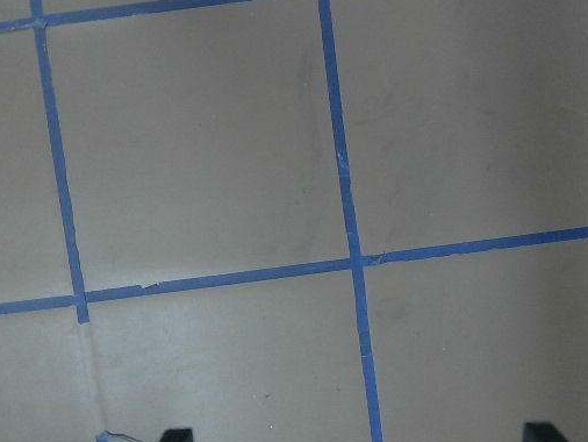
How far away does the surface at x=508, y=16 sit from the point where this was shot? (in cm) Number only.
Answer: 46.3
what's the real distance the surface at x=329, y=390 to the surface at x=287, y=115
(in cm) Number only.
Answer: 24.6
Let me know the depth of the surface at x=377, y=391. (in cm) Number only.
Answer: 48.0
